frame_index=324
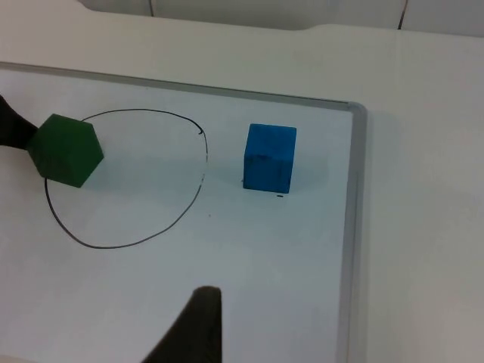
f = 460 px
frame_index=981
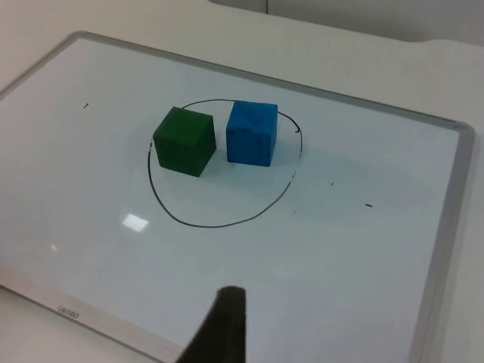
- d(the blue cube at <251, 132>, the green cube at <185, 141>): 6.8cm.
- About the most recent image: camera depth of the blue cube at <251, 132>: 47.3cm.
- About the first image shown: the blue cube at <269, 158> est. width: 4.8cm.
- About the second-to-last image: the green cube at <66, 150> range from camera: 45.8cm.
